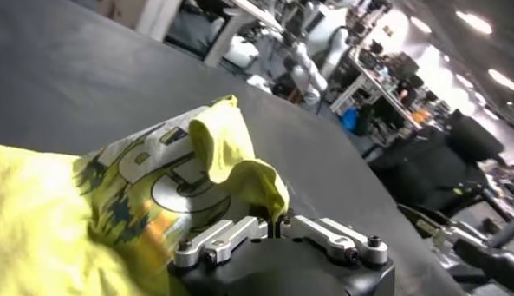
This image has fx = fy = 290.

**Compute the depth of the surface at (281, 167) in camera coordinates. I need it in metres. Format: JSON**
{"estimate_m": 0.522}

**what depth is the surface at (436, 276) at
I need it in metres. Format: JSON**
{"estimate_m": 0.634}

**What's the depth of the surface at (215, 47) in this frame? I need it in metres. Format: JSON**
{"estimate_m": 1.575}

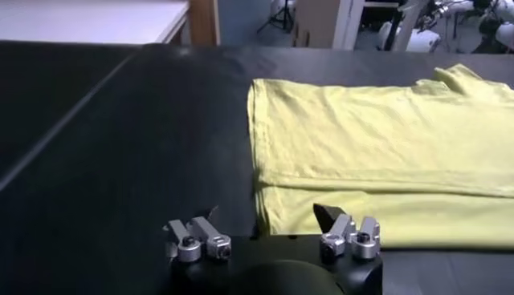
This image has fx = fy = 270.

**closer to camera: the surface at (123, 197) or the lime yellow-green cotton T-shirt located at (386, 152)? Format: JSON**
{"estimate": "surface at (123, 197)"}

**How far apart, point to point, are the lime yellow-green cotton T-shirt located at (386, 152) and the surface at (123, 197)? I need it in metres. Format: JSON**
{"estimate_m": 0.337}

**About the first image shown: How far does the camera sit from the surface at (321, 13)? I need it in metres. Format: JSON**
{"estimate_m": 1.987}

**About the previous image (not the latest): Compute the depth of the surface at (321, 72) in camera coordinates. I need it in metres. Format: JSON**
{"estimate_m": 2.084}

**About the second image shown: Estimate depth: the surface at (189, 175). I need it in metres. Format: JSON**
{"estimate_m": 0.319}

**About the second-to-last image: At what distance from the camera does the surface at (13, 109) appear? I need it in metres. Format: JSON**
{"estimate_m": 0.269}

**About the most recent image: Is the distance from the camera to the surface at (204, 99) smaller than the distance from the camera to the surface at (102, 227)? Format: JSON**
{"estimate": false}

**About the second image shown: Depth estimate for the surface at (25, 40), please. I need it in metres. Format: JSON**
{"estimate_m": 0.636}

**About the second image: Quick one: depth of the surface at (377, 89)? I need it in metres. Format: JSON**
{"estimate_m": 0.496}

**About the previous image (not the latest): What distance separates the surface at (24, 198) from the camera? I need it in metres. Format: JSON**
{"estimate_m": 0.217}

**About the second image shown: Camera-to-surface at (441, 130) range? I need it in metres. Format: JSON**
{"estimate_m": 0.403}

